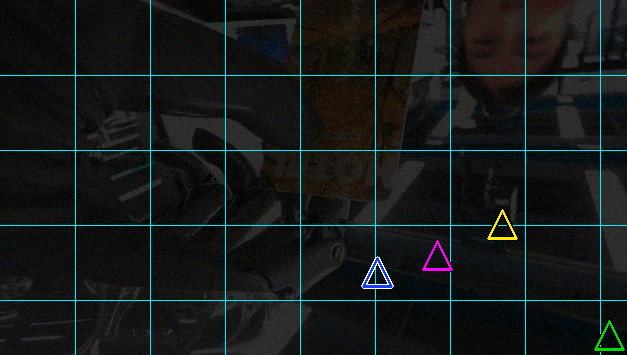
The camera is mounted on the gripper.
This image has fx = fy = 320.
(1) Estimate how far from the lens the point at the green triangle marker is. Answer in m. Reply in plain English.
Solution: The camera is 1.48 m from the point at the green triangle marker.
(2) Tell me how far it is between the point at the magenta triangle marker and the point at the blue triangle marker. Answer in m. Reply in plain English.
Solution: It comes to 0.44 m.
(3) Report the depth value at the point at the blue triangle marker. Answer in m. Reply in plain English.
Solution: Close to 2.16 m.
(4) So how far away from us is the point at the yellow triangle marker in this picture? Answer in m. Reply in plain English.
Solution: 1.78 m.
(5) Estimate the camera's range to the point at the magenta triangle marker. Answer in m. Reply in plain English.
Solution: Around 2.18 m.
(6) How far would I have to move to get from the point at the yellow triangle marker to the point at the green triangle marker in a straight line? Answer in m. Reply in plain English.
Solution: 0.65 m
